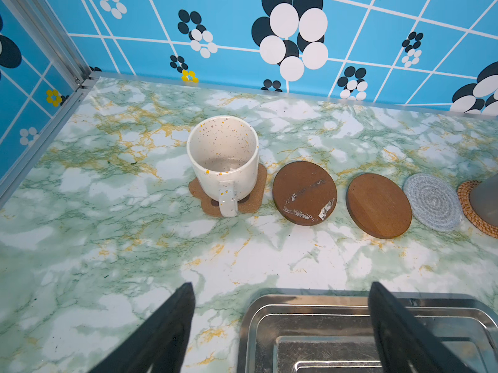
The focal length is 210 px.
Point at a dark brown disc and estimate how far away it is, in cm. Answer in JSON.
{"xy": [304, 194], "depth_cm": 34.5}
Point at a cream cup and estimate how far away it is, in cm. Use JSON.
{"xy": [224, 158], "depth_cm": 34.9}
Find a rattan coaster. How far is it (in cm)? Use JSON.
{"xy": [484, 226], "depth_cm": 36.0}
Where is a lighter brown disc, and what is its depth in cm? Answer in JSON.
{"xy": [378, 206], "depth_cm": 34.9}
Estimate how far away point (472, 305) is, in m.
0.290
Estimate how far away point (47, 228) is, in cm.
28.8
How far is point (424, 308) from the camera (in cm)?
28.5
